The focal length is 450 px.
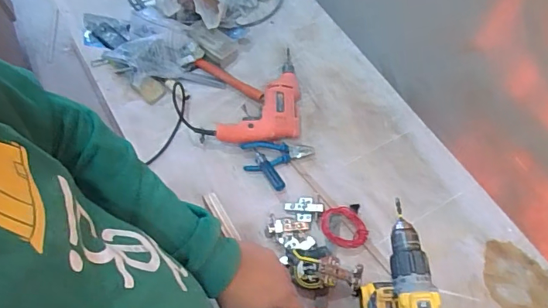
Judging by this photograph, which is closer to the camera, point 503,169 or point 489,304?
point 489,304

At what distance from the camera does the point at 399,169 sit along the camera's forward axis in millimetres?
971

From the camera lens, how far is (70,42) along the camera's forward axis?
180.5 cm

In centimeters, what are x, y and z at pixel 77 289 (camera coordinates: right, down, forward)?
(-11.3, 7.8, 26.0)

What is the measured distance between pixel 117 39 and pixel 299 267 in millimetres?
723

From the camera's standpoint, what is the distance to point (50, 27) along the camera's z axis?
196.9 centimetres

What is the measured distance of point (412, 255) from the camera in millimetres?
653

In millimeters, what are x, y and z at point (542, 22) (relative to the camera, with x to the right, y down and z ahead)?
(478, -234, 804)

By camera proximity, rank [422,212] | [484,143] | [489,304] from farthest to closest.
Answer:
[484,143], [422,212], [489,304]

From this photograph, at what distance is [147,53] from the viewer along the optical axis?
3.484ft

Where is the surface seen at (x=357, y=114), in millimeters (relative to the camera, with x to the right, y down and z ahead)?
(194, -90, 1041)

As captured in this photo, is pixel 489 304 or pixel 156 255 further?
pixel 489 304

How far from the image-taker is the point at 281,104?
3.251ft

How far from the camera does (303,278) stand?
825mm

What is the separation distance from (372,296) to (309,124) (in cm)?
40.9

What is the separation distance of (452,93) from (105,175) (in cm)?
91.0

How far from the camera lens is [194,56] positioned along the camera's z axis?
1.08 m

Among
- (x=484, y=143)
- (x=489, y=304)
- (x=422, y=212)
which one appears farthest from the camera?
(x=484, y=143)

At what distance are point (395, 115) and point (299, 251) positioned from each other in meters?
0.40

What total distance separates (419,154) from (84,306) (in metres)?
0.84

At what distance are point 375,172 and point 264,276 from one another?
0.50 meters

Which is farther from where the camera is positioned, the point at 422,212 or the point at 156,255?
the point at 422,212

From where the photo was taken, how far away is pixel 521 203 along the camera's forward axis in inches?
40.14
